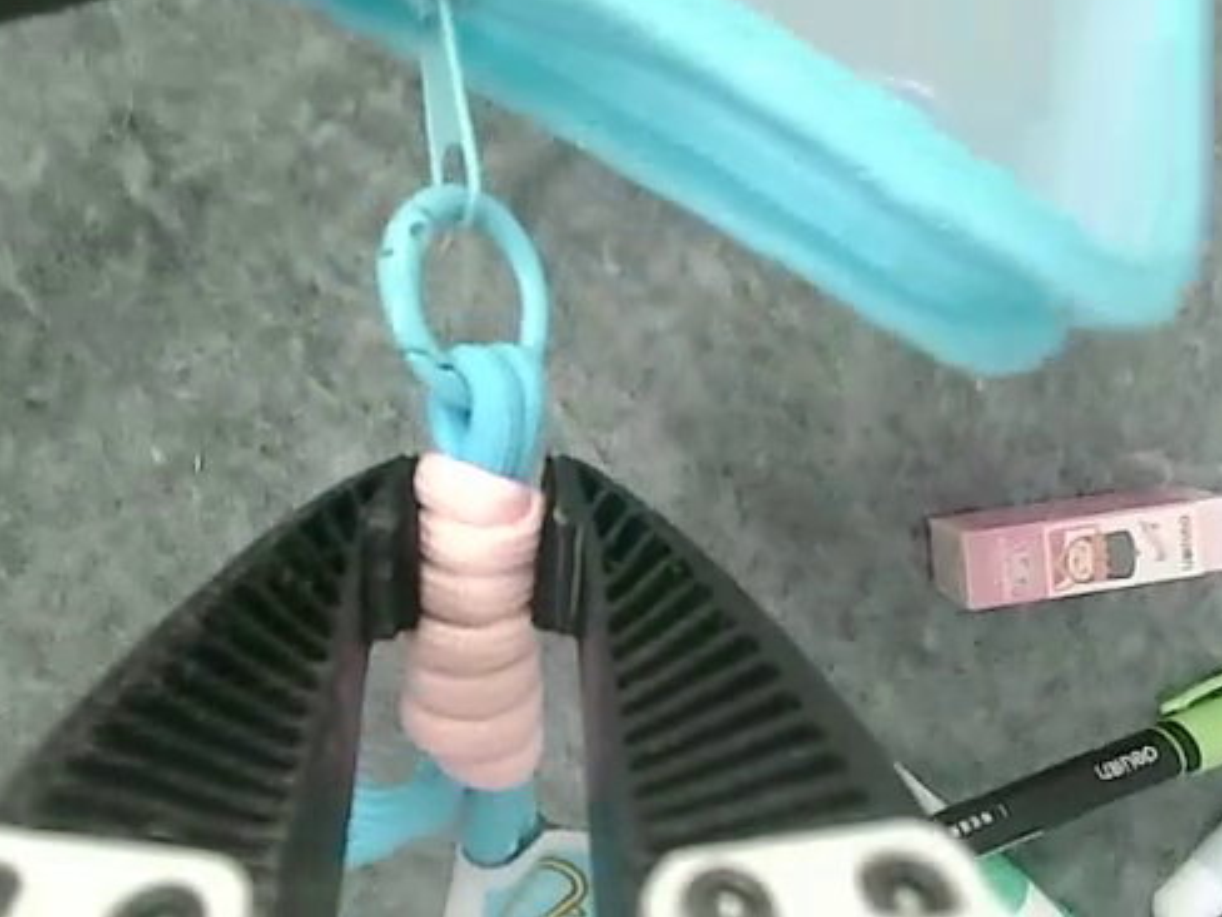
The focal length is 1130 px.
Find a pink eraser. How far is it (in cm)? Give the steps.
Pixel: (1085, 549)
Edge pixels: (1077, 496), (1089, 593)
Size in pixels = √((1089 - 1077)² + (593 - 496)²) = 98 px
Physical size ≈ 2.0 cm
Distance from the camera = focal length · physical size / size in pixels = 1130 · 2.0 / 98 = 23.1 cm
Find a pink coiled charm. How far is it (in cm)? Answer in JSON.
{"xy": [477, 635], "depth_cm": 12.5}
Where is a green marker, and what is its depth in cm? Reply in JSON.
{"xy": [1148, 742], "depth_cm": 23.2}
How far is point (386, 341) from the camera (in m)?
0.220
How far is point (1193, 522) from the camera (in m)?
0.232
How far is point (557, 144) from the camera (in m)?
0.224
